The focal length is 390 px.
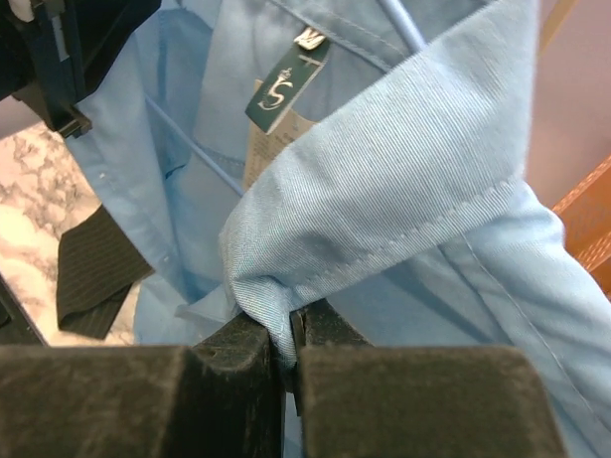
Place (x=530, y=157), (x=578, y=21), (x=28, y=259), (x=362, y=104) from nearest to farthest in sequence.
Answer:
1. (x=362, y=104)
2. (x=578, y=21)
3. (x=28, y=259)
4. (x=530, y=157)

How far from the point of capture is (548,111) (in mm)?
605

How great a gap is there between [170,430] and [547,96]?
71.8 cm

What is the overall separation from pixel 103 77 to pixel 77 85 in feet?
0.088

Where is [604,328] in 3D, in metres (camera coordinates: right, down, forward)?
(0.093, 0.031, 0.119)

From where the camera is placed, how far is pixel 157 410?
0.102 feet

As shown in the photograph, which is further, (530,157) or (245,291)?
(530,157)

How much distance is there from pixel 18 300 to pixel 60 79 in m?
0.544

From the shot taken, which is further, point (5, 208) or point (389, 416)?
point (5, 208)

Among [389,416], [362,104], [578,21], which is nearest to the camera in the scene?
[389,416]

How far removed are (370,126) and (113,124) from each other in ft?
0.605

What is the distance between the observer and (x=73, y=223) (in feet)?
2.100

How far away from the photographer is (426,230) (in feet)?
0.309

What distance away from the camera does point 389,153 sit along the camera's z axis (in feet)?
0.285

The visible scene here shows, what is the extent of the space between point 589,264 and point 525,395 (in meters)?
0.662

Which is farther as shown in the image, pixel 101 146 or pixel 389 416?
pixel 101 146

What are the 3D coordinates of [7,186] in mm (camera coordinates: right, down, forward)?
(-507, -73, 665)

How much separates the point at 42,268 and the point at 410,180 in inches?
26.15

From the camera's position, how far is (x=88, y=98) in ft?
0.660

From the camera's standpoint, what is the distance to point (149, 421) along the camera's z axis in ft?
0.100

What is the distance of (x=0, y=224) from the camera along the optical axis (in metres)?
0.626

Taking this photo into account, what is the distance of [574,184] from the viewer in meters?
0.636

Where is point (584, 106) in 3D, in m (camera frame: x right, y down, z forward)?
(0.411, -0.180, 0.563)
